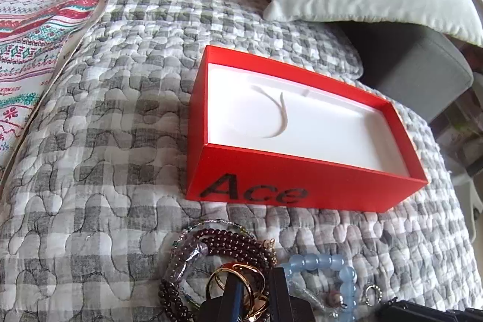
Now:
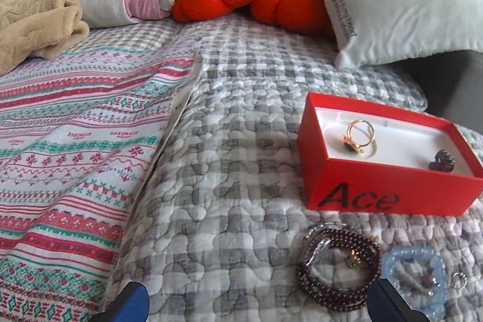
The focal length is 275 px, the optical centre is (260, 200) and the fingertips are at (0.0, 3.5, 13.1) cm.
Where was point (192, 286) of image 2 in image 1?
[44, 304]
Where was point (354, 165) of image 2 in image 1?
[243, 154]
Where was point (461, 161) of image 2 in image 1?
[391, 145]
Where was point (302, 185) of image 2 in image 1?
[185, 164]
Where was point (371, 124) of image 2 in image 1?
[284, 94]
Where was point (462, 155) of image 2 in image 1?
[393, 138]
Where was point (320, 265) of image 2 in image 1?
[193, 279]
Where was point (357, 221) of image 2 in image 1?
[250, 216]
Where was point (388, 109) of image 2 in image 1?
[309, 75]
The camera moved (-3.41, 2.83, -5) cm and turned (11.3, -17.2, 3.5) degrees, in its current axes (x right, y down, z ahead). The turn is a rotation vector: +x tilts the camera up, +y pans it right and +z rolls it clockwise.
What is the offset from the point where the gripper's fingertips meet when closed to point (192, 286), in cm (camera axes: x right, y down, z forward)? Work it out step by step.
Match in image 1: (44, 304)
Lens distortion: too large to triangulate
Estimated depth ≈ 17.3 cm
Right of the camera ≈ -4.5 cm
Down from the camera ≈ 5.7 cm
Offset = (right, down, depth) - fingertips = (-4.5, 5.7, 17.3) - (0.0, 3.5, 13.1) = (-4.5, 2.2, 4.2) cm
Between the fingers? no
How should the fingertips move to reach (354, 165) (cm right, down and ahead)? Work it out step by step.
Match in image 1: (243, 154)
Lens distortion: small
Without the rotation = (243, 154) rotated by (-11.3, 17.2, -3.5) degrees = (326, 207)
Parallax in y = 207 - 165 = 42 px
Pixels from centre = 207 - 200 = 7 px
Depth = (focal length × move down - pixels from centre × move ahead) / parallax = (275 × 2.83 - 7 × (-5)) / 42 = (778.25 - (-35)) / 42 = 813.25 / 42 = 19.4 cm
Right of the camera ≈ 7.0 cm
Down from the camera ≈ -2.6 cm
Offset = (right, down, depth) - fingertips = (7.0, -2.6, 19.4) - (0.0, 3.5, 13.1) = (7.0, -6.1, 6.3) cm
Between the fingers? no
